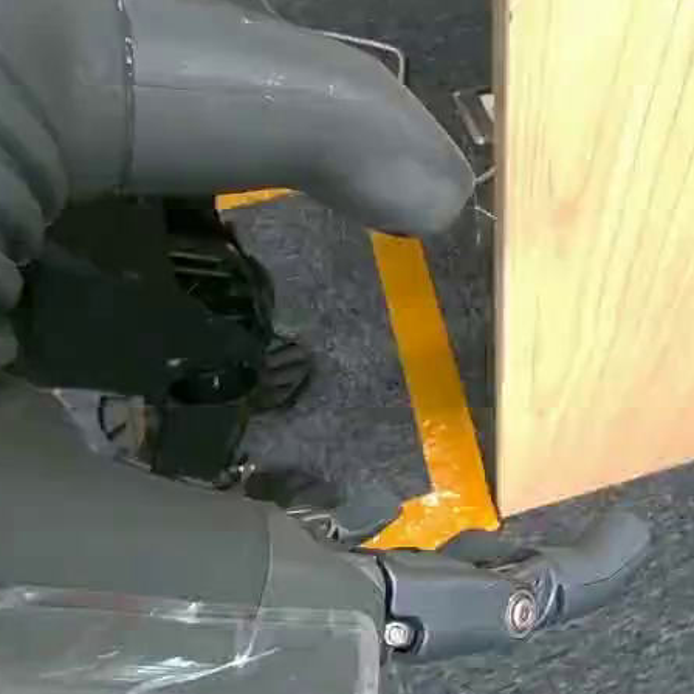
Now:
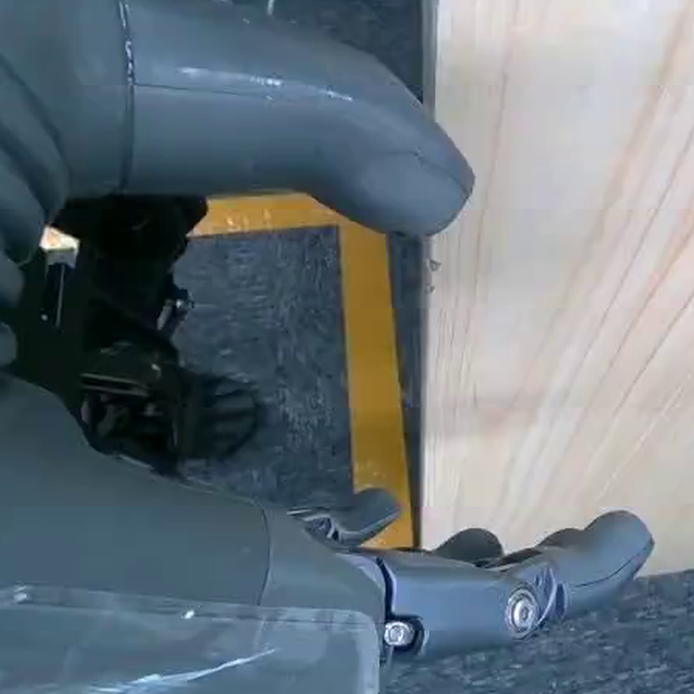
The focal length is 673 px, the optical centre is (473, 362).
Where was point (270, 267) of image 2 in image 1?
[295, 228]
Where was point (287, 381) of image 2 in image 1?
[332, 330]
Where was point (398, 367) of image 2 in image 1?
[437, 300]
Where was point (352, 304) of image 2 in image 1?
[380, 248]
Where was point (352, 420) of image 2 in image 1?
[401, 355]
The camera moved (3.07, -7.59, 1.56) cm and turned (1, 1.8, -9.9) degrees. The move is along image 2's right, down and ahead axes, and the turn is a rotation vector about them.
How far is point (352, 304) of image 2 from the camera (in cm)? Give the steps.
Match in image 1: (380, 248)
Lens distortion: small
Corrected for the turn = (380, 248) rotated by (-1, -1.8, 9.9) degrees = (379, 243)
Parallax in y = 243 − 304 = -61 px
Pixels from centre = 243 − 362 = -119 px
Depth = (focal length × move down − pixels from centre × move ahead) / parallax = (673 × (-7.59) − (-119) × 1.56) / (-61) = (-5108.07 − (-185.64)) / (-61) = -4922.43 / (-61) = 80.7 cm
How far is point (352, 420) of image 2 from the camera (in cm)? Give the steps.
Match in image 1: (401, 355)
Lens distortion: small
Corrected for the turn = (401, 355) rotated by (-1, -1.8, 9.9) degrees = (381, 353)
Parallax in y = 353 − 420 = -67 px
Pixels from centre = 353 − 362 = -9 px
Depth = (focal length × move down − pixels from centre × move ahead) / parallax = (673 × (-7.59) − (-9) × 1.56) / (-67) = (-5108.07 − (-14.04)) / (-67) = -5094.03 / (-67) = 76.0 cm
